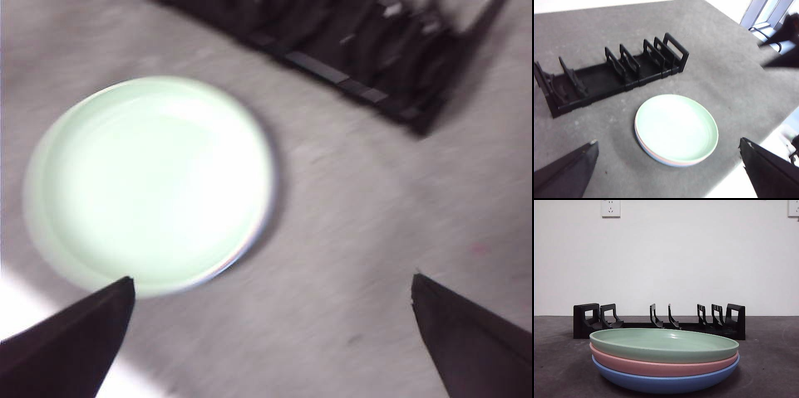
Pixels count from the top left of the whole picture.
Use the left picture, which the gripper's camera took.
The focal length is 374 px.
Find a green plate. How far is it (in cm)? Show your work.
Location: (153, 183)
Edge pixels: (100, 90), (198, 286)
Size in the image = sqrt((198 - 100)^2 + (286 - 90)^2) = 219 px
Physical size ≈ 21.2 cm
Distance from the camera = focal length * physical size / size in the image = 374 * 21.2 / 219 = 36.2 cm
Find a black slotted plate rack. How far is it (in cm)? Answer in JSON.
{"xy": [349, 50], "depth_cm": 37.2}
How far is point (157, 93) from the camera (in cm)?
37.0
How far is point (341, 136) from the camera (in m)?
0.36
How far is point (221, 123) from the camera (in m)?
0.37
